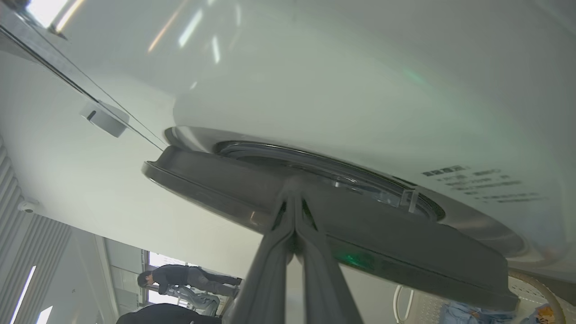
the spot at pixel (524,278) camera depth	12.9 inches.
